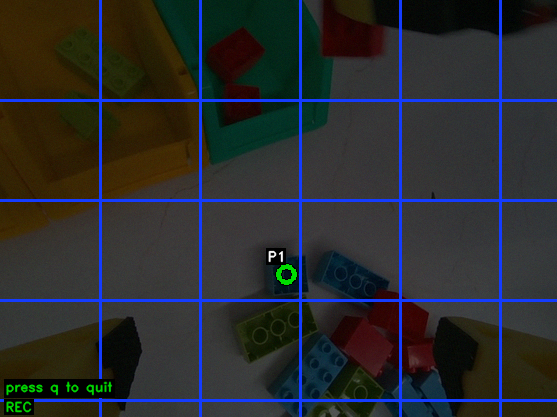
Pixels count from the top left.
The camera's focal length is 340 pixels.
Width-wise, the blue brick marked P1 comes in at 36 millimetres.
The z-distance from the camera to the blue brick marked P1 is 292 millimetres.
